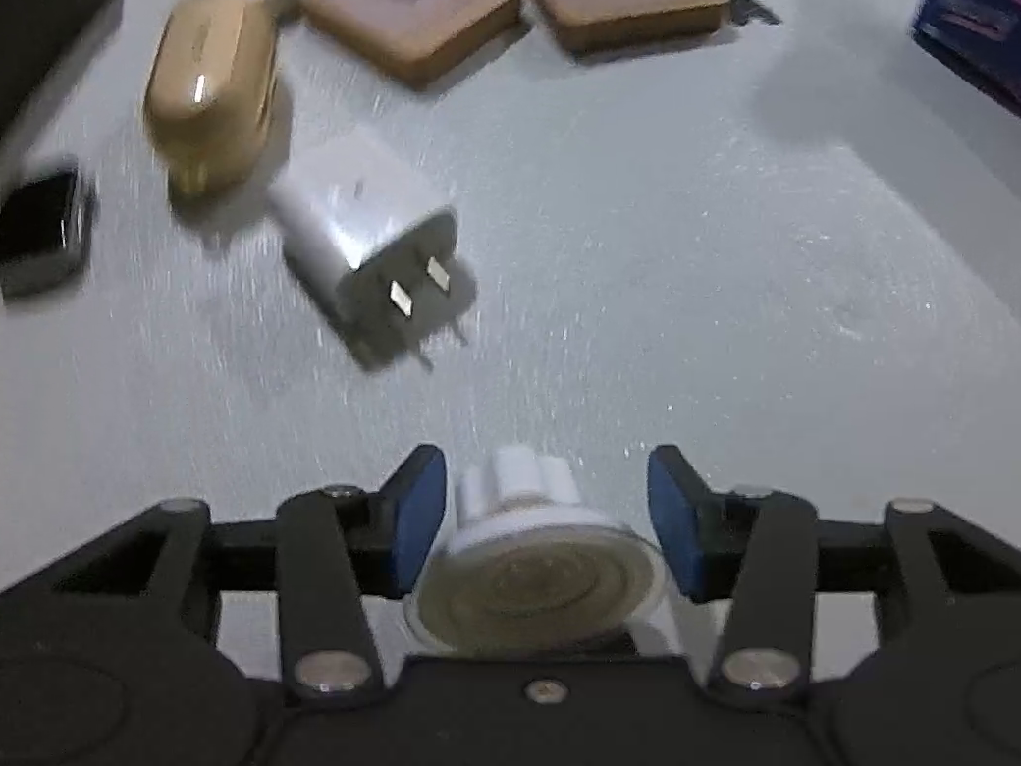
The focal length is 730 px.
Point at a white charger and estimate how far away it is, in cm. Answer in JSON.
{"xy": [370, 230], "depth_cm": 19.5}
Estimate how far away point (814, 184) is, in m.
0.250
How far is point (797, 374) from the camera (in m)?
0.210
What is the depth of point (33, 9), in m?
0.234
